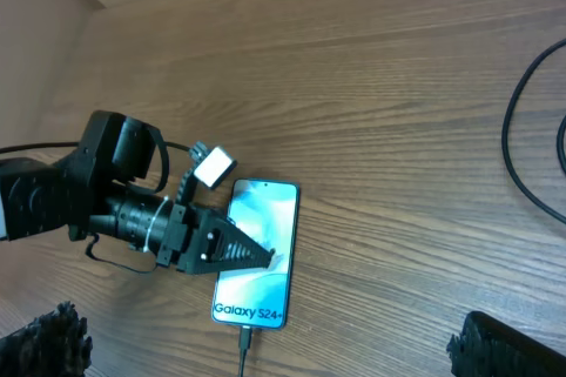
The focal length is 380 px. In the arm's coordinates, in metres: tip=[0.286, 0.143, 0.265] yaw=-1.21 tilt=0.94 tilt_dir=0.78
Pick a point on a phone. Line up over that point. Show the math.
Phone: pixel (250, 297)
Where the gripper would land: (438, 344)
Gap right in the picture ≈ -0.178 m
Gap up in the picture ≈ 0.047 m
Picture right, in the arm's axes = (cos(yaw), sin(yaw)) = (cos(-1.21), sin(-1.21)) = (0.353, -0.936)
Picture up, in the arm's axes = (-sin(yaw), cos(yaw)) = (0.936, 0.353)
Move = gap right × picture right + gap up × picture up = -0.178 × (0.353, -0.936) + 0.047 × (0.936, 0.353) = (-0.019, 0.183) m
New position = tip + move = (0.286, 0.143) + (-0.019, 0.183) = (0.267, 0.326) m
Distance to move = √((-0.019)² + 0.183²) = 0.184 m
Lined up to begin with (within 0.02 m)? 0.184 ≥ 0.02, so no
